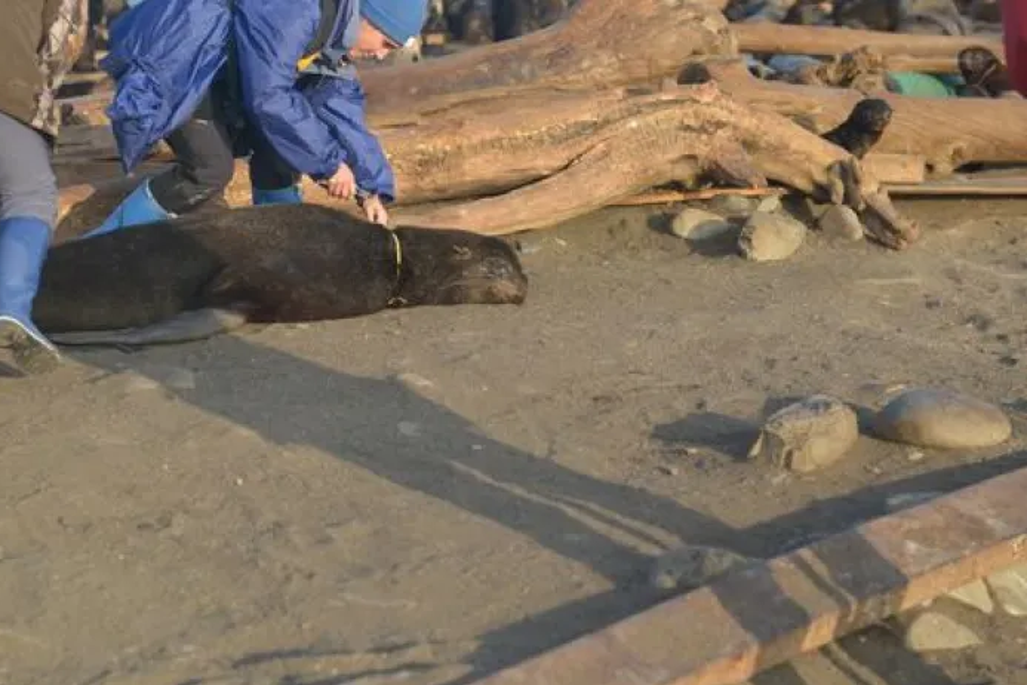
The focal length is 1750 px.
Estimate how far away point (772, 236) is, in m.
8.219
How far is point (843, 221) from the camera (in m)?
8.586
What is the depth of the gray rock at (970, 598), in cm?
446.9
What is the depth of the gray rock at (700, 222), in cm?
855.5
